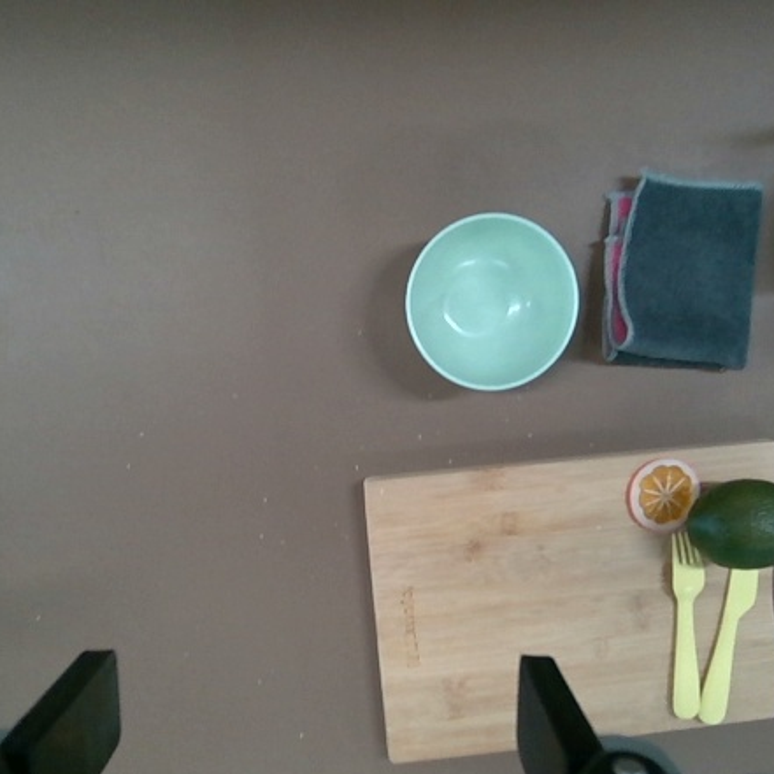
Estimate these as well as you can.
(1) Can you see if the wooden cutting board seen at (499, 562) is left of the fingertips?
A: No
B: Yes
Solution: A
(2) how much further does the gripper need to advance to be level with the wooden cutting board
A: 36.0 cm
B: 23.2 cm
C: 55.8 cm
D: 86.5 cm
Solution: A
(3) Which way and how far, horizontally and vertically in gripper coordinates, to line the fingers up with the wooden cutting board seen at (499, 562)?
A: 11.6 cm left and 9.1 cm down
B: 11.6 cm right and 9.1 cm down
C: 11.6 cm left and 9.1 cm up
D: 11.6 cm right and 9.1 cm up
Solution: B
